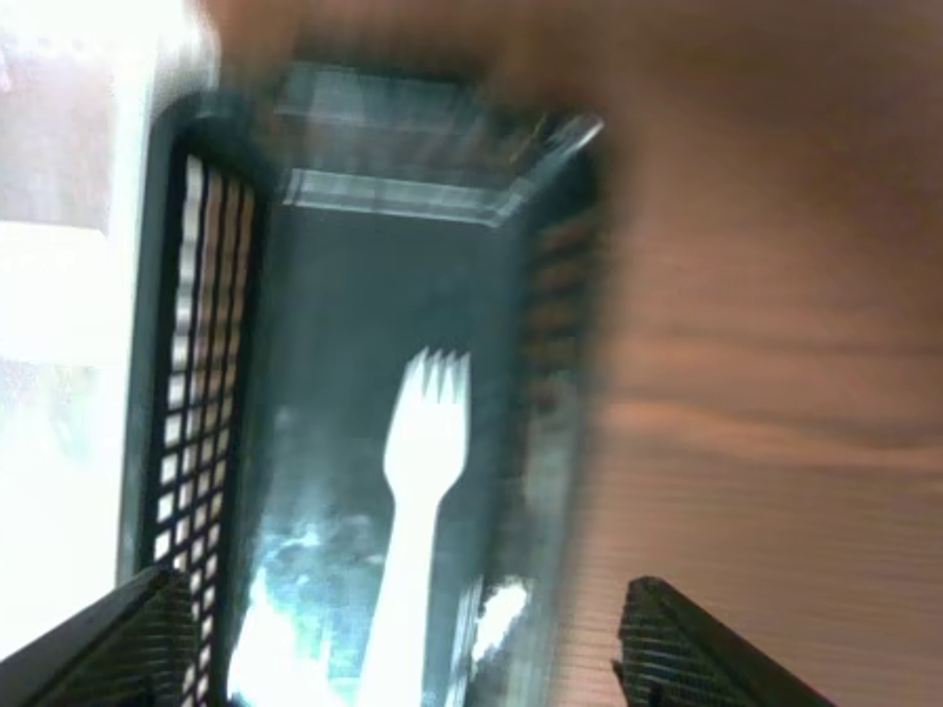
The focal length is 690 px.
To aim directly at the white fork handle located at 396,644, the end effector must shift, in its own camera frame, down.
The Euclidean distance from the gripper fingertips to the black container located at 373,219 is 18.9 centimetres.
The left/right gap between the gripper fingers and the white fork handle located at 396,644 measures 0.3 centimetres to the left.
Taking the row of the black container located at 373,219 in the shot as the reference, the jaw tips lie below it.
